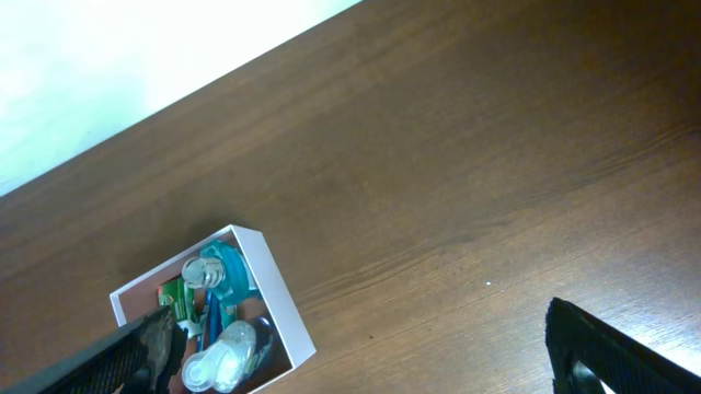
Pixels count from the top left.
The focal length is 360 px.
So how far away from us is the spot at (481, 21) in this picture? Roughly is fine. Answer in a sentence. Its depth is about 54 centimetres.
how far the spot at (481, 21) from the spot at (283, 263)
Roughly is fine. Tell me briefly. Just about 48 centimetres.
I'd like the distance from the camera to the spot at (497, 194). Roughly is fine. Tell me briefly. 49 centimetres, roughly.
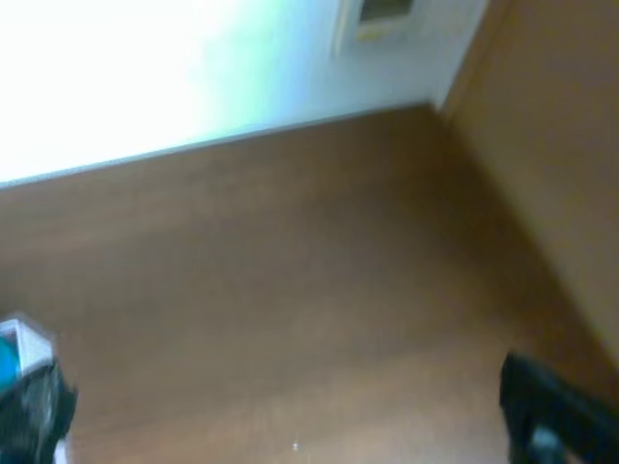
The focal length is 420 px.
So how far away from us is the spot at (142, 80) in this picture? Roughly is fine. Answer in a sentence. Its depth is about 57 centimetres.
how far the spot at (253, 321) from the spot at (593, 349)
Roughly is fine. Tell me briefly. Just about 46 centimetres.
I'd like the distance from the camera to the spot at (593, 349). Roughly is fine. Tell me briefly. 60 centimetres, roughly.
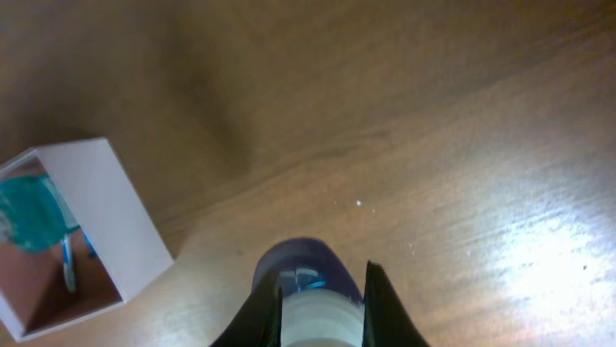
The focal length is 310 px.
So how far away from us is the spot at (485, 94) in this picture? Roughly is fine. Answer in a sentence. Its depth is about 31 centimetres.
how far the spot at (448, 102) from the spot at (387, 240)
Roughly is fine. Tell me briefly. Just about 17 centimetres.
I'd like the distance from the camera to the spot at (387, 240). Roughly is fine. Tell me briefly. 37 centimetres, roughly.
